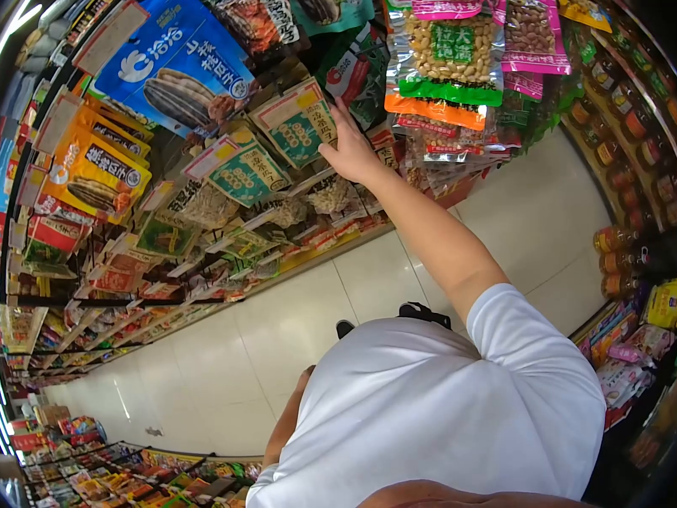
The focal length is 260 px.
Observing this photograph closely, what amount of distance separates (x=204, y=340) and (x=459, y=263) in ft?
6.32

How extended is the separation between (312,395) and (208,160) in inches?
15.64

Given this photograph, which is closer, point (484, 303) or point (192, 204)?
point (484, 303)

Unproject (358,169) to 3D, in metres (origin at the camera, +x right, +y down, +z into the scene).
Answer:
(0.034, -0.138, 0.409)

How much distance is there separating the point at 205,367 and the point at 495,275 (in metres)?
2.09

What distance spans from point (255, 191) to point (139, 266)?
0.46m

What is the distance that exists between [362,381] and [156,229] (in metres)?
0.57

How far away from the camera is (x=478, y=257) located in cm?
33.0

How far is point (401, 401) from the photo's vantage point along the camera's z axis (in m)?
0.25

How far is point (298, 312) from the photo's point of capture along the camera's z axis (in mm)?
1563

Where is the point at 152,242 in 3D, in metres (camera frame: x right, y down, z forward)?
(-0.470, -0.030, 0.538)

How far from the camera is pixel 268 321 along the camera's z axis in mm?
1598

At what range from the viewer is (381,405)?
0.863 ft

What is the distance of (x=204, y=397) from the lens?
6.018 feet

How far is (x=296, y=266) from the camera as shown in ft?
5.04

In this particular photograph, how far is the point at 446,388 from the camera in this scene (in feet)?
0.75

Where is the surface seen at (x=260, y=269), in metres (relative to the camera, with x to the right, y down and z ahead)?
(-0.355, 0.072, 1.158)

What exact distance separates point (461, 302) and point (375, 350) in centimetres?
14.2

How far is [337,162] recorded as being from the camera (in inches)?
16.64
